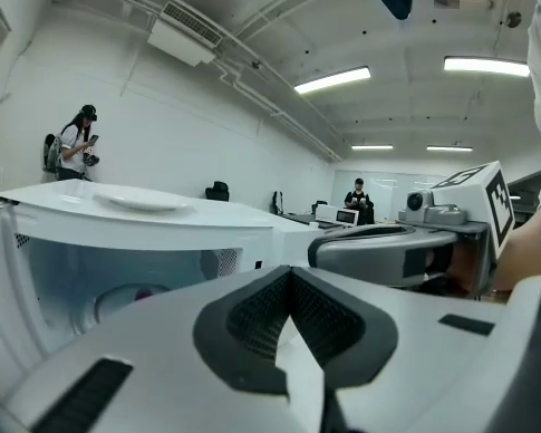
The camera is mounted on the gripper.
Euclidean distance the point at column 153, row 69 to the point at column 332, row 36 (m)	2.8
Euclidean distance the point at column 249, row 193 to the point at column 195, row 119 (m)	1.8
Euclidean distance the point at column 194, row 57 to the point at column 216, row 88 (m)	0.8
depth of the point at column 194, row 57 (m)	1.7
the point at column 216, row 88 z distance from camera (m)	2.5
depth reading for the point at column 332, row 36 (m)	1.5
the point at column 153, row 69 depth estimate (m)	1.7
greater camera distance (the point at column 248, row 67, the point at column 249, row 193)	point at column 249, row 193
